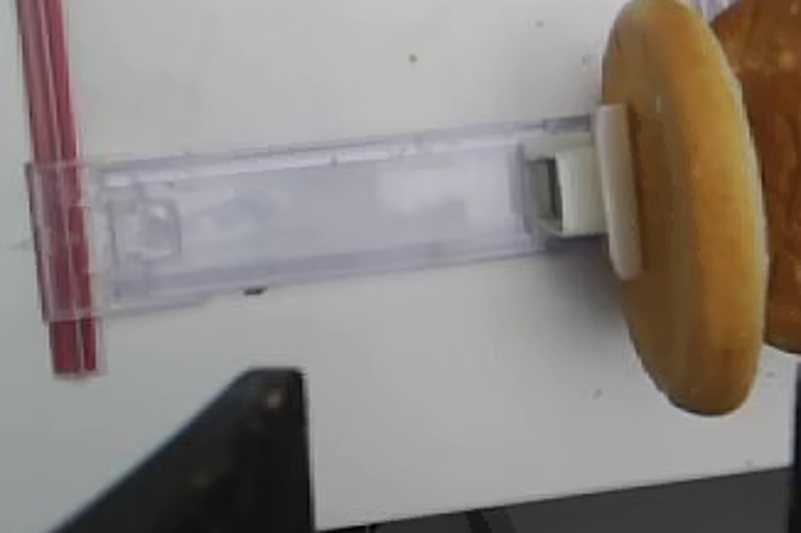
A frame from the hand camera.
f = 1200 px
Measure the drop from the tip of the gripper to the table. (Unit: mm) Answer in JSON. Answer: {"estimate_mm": 195}
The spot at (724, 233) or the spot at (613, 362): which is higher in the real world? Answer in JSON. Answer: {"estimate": "spot at (724, 233)"}
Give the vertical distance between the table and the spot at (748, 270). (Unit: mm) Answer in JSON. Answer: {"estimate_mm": 97}
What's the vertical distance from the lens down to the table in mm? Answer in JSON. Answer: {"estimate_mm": 313}
